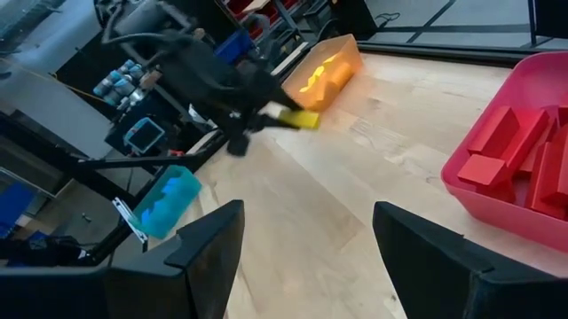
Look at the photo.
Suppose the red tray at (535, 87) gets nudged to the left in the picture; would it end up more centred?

yes

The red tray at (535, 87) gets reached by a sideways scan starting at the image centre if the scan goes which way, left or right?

right

